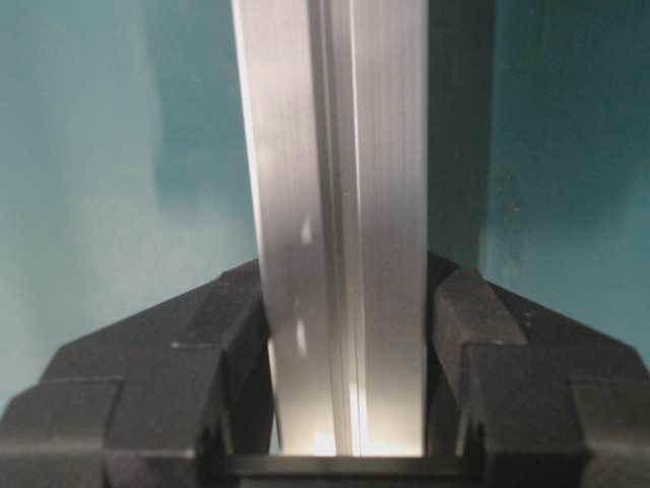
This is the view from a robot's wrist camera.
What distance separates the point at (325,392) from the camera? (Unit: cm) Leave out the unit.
12.6

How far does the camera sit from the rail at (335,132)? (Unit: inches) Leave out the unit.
4.4

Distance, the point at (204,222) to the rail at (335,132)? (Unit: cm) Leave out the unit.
6.9

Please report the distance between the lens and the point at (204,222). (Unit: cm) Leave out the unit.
17.2

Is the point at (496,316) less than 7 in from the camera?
Yep.

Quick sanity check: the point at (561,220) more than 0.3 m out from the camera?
Nope.

